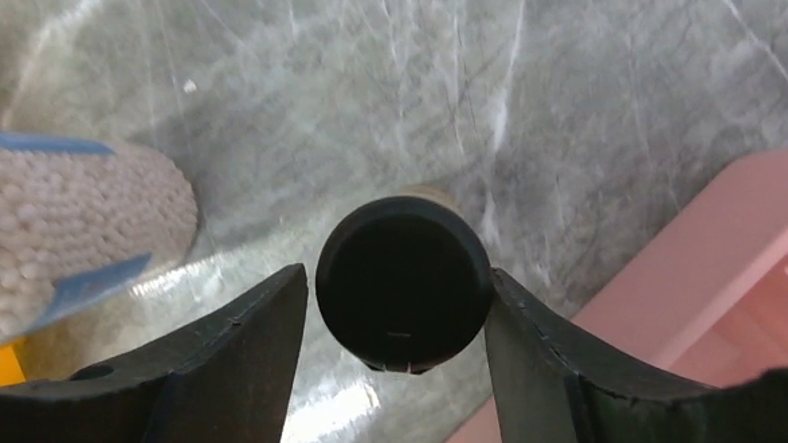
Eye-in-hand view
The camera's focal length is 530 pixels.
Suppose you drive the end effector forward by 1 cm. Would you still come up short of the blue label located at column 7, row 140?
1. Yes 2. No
1. Yes
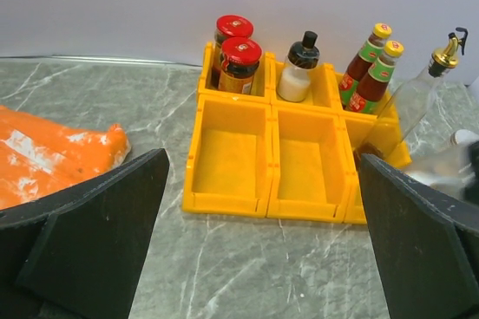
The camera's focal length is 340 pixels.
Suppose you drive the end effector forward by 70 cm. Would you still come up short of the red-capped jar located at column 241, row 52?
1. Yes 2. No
2. No
